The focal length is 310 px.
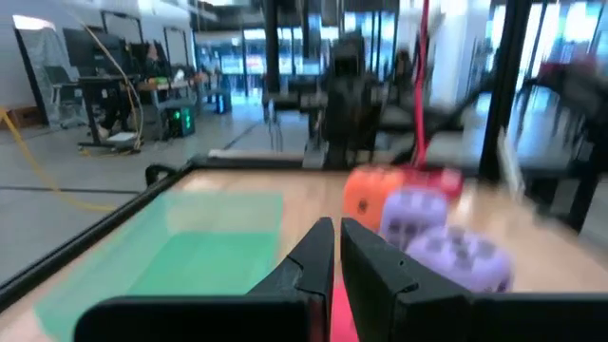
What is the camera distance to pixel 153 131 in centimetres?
446.4

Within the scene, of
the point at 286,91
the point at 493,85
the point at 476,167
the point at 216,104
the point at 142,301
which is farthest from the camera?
the point at 216,104

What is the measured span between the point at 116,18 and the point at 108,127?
5.519ft

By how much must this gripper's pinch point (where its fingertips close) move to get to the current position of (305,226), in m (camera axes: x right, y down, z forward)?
(-0.012, 0.066, 0.395)

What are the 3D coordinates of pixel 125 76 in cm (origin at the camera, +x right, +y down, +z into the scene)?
(-235.4, -127.5, 398.0)

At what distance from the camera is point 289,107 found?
1130mm

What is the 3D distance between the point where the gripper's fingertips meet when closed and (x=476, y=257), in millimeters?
237

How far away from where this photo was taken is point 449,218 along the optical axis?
525 mm

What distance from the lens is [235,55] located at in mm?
4993

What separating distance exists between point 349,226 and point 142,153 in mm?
4362

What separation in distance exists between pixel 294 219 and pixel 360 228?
0.437 metres

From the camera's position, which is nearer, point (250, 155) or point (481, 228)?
point (481, 228)

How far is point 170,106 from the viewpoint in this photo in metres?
4.502

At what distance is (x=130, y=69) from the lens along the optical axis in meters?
4.092

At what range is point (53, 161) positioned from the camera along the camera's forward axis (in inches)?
144.43

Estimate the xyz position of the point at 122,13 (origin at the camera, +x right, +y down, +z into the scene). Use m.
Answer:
(-2.696, -2.346, 4.454)

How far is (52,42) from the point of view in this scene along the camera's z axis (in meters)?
4.340

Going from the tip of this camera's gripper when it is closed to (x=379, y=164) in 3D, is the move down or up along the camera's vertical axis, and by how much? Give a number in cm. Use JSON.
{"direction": "up", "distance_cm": 4.2}

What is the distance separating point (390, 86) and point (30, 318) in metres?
0.582

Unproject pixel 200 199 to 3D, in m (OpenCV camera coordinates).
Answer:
(-0.165, 0.040, 0.480)

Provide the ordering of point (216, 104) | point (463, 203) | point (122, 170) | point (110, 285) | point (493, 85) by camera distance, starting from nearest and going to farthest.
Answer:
point (110, 285)
point (463, 203)
point (493, 85)
point (122, 170)
point (216, 104)

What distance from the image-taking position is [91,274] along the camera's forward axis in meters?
0.308

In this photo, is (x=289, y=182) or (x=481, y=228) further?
(x=289, y=182)

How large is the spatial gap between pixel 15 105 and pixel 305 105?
579.7cm

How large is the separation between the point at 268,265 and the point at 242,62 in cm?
511.6

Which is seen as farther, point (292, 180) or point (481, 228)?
point (292, 180)

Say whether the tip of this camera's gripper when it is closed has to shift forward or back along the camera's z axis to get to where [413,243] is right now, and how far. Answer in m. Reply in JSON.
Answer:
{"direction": "forward", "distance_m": 0.209}
